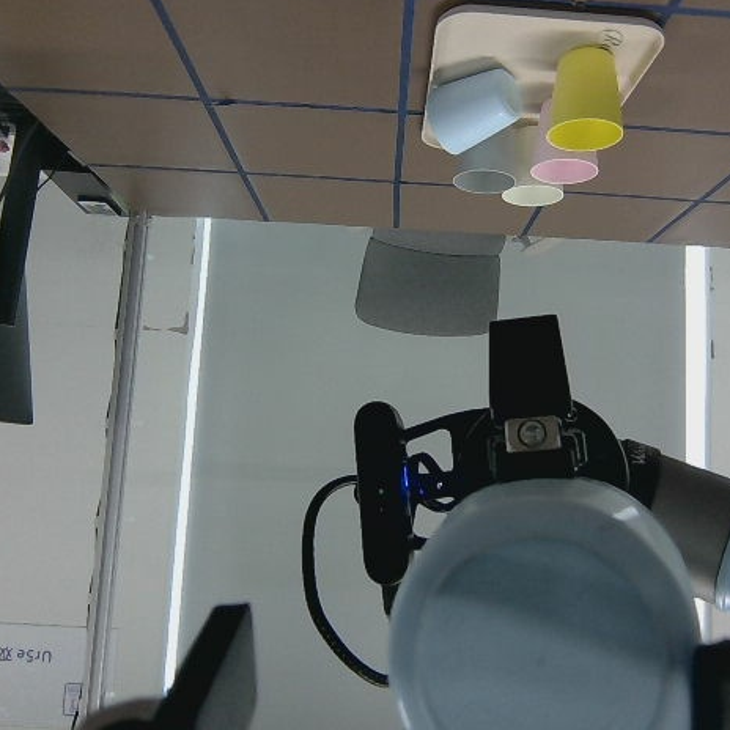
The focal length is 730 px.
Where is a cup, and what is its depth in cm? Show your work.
Pixel: (468, 109)
Opposite edges: (432, 128), (517, 86)
Size in pixels = √((517 − 432)² + (128 − 86)²) = 95 px
Actual size ≈ 10.1 cm
Distance = focal length × actual size / size in pixels = 730 × 10.1 / 95 = 77.6 cm
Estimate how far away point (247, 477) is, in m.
2.394
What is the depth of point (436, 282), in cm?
207.5
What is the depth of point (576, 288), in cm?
246.8
